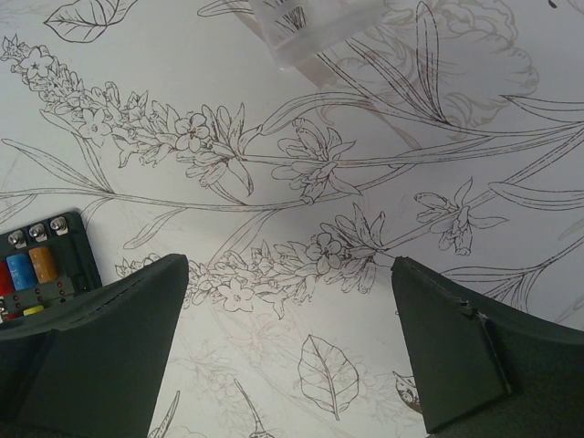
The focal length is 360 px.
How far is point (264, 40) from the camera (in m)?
0.19
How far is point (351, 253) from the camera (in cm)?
19.5
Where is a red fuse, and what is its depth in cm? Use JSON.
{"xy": [6, 287], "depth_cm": 19.8}
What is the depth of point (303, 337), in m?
0.20
